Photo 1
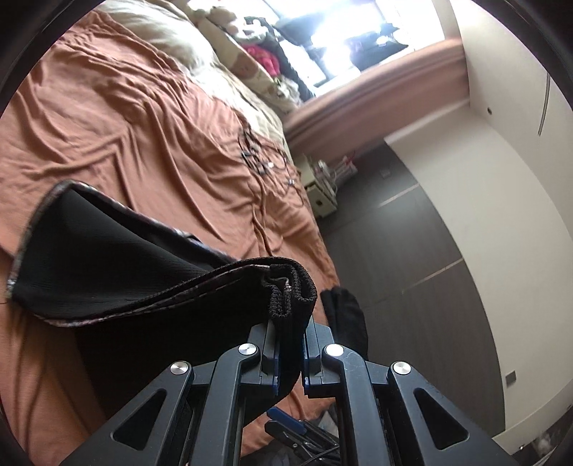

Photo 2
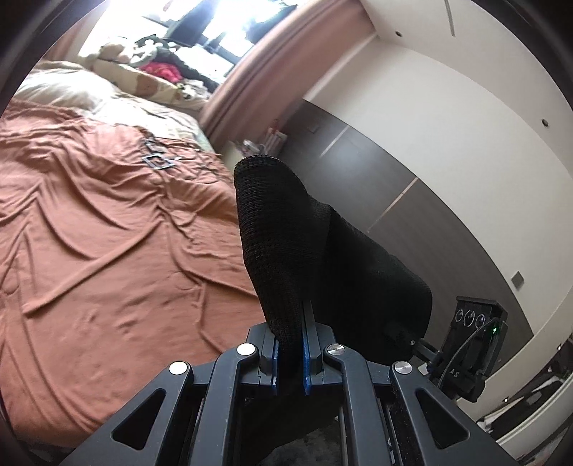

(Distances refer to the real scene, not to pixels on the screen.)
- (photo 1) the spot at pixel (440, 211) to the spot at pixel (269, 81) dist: 5 feet.
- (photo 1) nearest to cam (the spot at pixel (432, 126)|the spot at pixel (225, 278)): The spot at pixel (225, 278).
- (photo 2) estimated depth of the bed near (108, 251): 1 foot.
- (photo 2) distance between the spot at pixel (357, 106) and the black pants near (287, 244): 6 feet.
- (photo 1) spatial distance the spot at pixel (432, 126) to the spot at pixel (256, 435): 8 feet.
